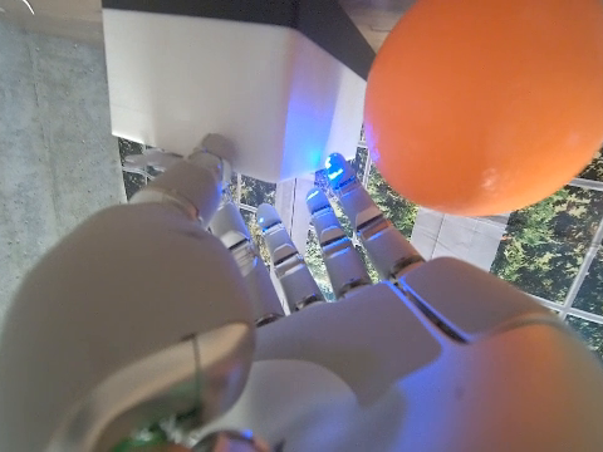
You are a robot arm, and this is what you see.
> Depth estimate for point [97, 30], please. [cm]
45.2 cm.
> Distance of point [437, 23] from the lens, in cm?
8.2 cm.
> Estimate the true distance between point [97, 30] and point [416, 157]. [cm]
57.1 cm.
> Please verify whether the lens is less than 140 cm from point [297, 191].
Yes.
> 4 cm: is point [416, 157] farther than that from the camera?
Yes.
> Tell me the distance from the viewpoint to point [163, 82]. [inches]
5.8 in.
